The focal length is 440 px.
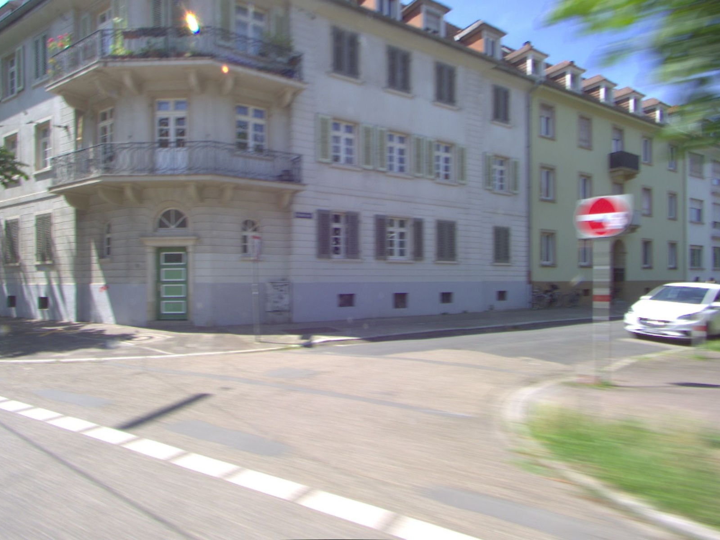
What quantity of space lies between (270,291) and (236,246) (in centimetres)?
181

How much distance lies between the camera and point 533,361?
919 centimetres

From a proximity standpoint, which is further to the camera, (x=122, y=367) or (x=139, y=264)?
(x=139, y=264)

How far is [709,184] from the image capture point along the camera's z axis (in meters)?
35.0

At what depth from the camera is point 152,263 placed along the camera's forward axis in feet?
45.5

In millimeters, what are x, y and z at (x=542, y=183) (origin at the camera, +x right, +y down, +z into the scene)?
(9731, -4452, 24336)

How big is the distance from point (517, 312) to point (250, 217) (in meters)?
13.0

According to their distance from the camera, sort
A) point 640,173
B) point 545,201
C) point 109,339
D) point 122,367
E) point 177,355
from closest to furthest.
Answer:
point 122,367, point 177,355, point 109,339, point 545,201, point 640,173

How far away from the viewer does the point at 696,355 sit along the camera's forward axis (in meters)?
9.23

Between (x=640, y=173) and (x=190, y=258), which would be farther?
(x=640, y=173)

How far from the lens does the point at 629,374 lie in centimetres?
796

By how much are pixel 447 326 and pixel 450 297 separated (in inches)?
173

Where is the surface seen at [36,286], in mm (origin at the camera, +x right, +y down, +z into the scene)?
(-12421, 612, 16257)

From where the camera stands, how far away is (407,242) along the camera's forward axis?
18365mm

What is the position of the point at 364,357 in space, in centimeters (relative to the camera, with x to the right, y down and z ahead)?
(8, 177, 924)

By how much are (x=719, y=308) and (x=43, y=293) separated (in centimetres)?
2150

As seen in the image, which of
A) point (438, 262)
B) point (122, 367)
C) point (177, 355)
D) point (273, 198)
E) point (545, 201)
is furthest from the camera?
point (545, 201)

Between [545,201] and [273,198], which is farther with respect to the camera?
[545,201]

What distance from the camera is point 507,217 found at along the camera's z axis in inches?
866

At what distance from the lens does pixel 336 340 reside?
12.0 m

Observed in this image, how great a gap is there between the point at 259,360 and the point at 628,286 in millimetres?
26615

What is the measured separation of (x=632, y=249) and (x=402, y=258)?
60.6ft

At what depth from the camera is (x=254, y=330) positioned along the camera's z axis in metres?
13.4
